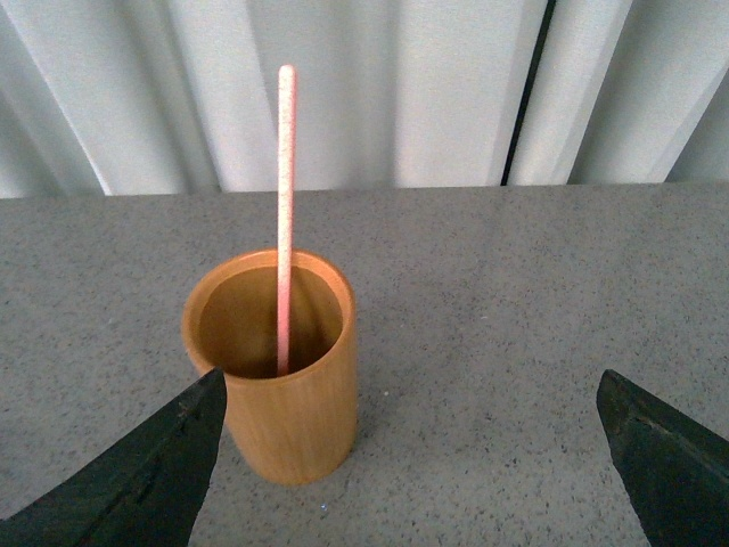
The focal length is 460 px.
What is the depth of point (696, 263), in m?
0.419
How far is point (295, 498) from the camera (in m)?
0.277
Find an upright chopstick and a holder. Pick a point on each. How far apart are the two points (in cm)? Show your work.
Upright chopstick: at (285, 205), depth ≈ 22.3 cm
Holder: at (285, 382), depth ≈ 18.5 cm
Gap in the image plane ≈ 7.8 cm
Depth gap = 22.3 − 18.5 = 3.8 cm
Straight-line distance = √(gap in the image plane² + depth gap²) = √(7.8² + 3.8²) = 8.7 cm
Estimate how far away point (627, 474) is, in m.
0.090
